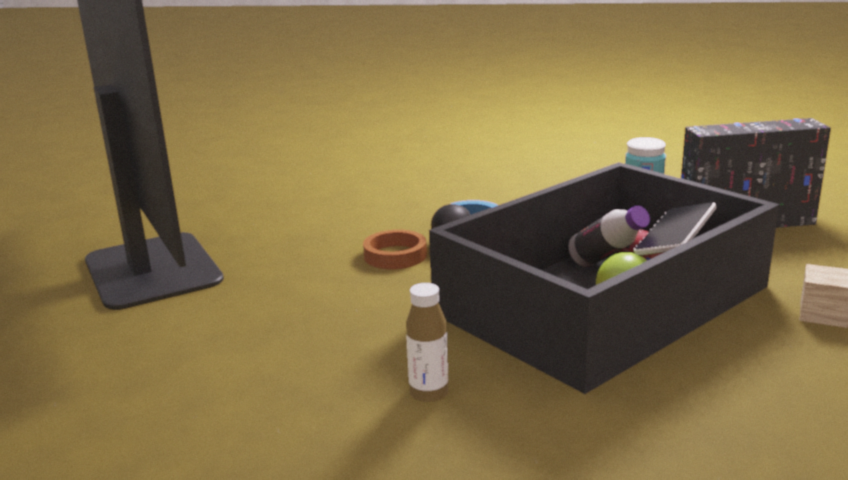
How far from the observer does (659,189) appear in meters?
1.225

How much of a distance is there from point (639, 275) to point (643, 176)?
13.70 inches

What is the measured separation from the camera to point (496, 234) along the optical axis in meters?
1.132

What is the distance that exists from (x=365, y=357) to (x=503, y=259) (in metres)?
0.206

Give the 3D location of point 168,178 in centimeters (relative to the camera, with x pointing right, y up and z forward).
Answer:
(-29.7, 7.1, 97.8)

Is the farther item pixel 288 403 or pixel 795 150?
pixel 795 150

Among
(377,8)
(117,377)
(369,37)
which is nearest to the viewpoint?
(117,377)

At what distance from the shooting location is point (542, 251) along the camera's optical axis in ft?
3.958

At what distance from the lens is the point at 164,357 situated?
1.036 m

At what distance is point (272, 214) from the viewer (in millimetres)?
1473

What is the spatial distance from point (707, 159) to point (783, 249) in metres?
0.174

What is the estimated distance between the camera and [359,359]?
3.326 ft

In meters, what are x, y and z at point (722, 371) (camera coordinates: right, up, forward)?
(0.340, -0.150, 0.959)

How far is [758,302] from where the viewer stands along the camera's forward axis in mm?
1107

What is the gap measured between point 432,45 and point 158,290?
75.56 inches

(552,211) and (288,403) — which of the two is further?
(552,211)

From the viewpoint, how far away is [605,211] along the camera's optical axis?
4.192 feet
